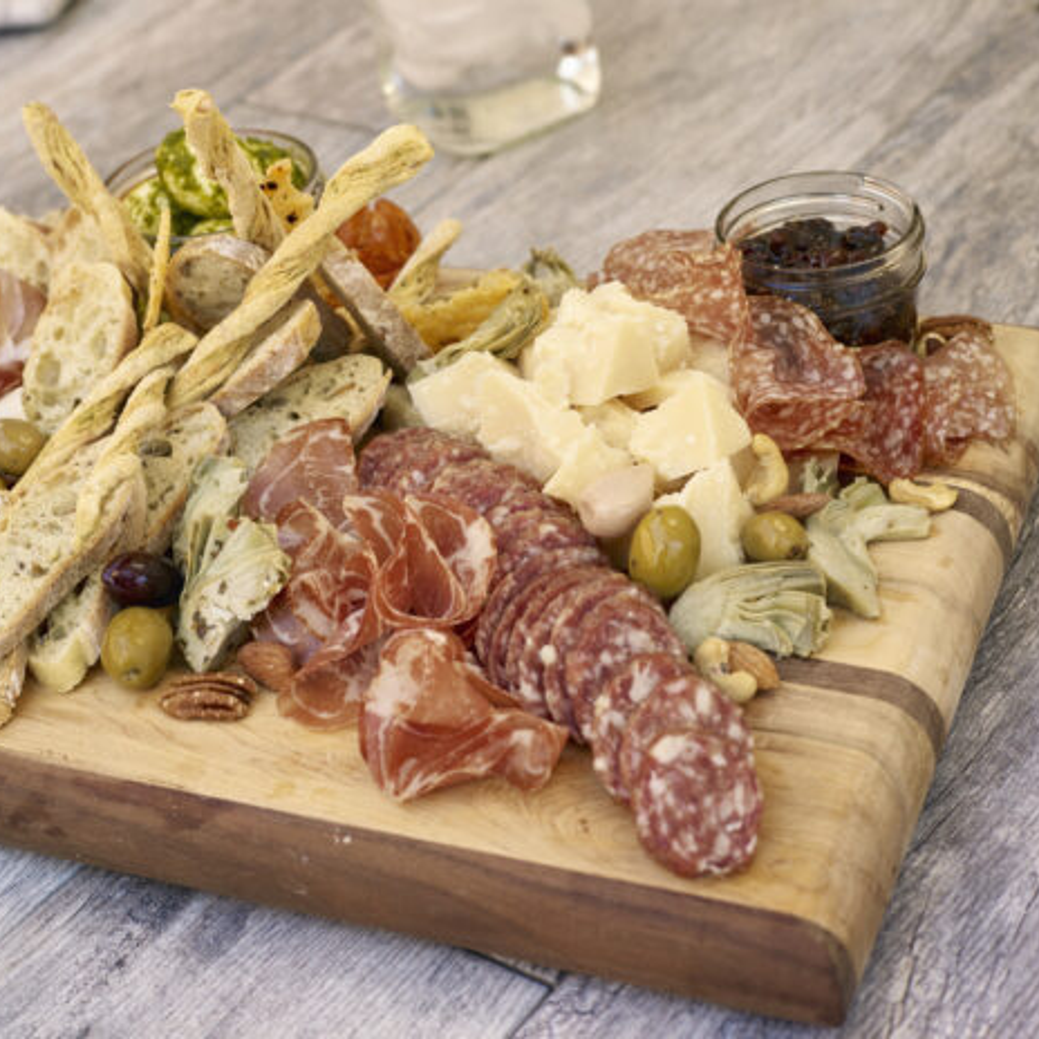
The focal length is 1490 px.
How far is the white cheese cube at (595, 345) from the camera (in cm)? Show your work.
Edge pixels: (523, 353), (690, 353)
Real span ≈ 5.7 cm
Span in pixels = 690 − 523 = 167 px
Distance = focal length × real span ÷ span in pixels = 1490 × 5.7 ÷ 167 = 50.9 cm
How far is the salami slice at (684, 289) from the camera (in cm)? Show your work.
Edge pixels: (608, 251), (745, 330)
Real span ≈ 5.6 cm
Span in pixels = √((745 − 608)² + (330 − 251)²) = 158 px
Distance = focal length × real span ÷ span in pixels = 1490 × 5.6 ÷ 158 = 52.8 cm
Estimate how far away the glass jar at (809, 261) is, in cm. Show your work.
Edge pixels: (714, 232), (925, 232)
Real span ≈ 7.6 cm
Span in pixels = 925 − 714 = 211 px
Distance = focal length × real span ÷ span in pixels = 1490 × 7.6 ÷ 211 = 53.7 cm
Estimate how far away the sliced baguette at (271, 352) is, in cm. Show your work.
Edge pixels: (318, 310), (224, 415)
Real span ≈ 5.1 cm
Span in pixels = √((318 − 224)² + (415 − 310)²) = 141 px
Distance = focal length × real span ÷ span in pixels = 1490 × 5.1 ÷ 141 = 53.9 cm
